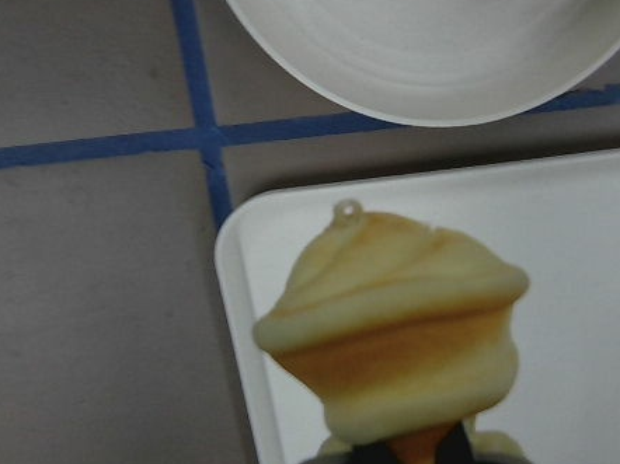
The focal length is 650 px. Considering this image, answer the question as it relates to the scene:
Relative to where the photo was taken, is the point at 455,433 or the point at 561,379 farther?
the point at 561,379

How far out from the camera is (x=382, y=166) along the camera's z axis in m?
0.321

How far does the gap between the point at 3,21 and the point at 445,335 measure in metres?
0.271

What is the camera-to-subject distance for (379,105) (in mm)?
274

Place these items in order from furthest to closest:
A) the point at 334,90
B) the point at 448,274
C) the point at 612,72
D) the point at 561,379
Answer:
the point at 561,379
the point at 612,72
the point at 334,90
the point at 448,274

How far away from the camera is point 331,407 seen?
0.415 ft

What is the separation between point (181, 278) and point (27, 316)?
0.086 metres

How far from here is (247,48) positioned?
11.82 inches

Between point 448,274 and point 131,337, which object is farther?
point 131,337

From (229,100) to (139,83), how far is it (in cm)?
4.2

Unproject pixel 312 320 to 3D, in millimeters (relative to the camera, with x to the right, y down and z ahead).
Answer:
(0, 16, 120)

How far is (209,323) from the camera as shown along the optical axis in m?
0.361

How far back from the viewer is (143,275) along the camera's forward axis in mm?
350

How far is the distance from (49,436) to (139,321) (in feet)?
0.317

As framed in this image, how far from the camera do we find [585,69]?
26.5 cm

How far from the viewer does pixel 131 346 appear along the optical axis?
0.368 meters

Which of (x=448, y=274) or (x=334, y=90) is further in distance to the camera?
(x=334, y=90)

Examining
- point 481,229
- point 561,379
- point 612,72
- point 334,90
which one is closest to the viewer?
point 334,90

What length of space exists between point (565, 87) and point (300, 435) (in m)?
0.241

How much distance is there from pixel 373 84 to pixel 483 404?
18.7 cm

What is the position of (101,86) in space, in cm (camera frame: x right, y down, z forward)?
(-9.8, -6.9, 31.0)

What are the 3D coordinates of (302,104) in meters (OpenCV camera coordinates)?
(-0.004, -0.061, 0.310)

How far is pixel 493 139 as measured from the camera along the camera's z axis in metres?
0.313
